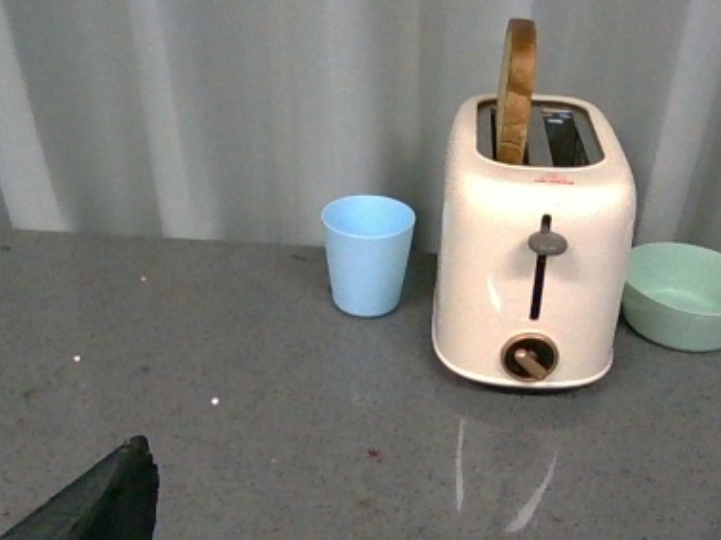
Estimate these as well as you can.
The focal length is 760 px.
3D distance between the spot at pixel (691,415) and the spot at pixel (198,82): 50.3 cm.
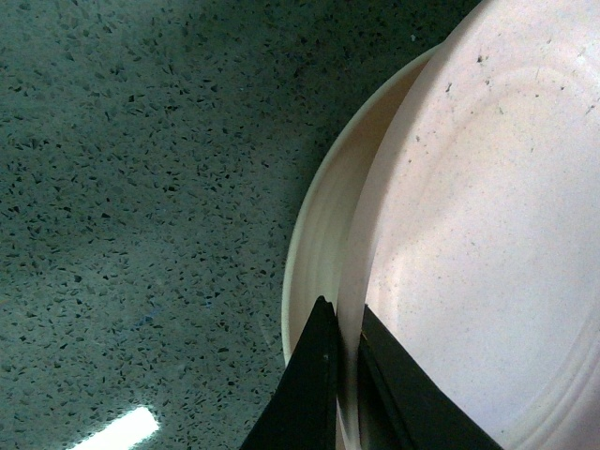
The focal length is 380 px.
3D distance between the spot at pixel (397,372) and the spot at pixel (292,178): 10.1 cm.
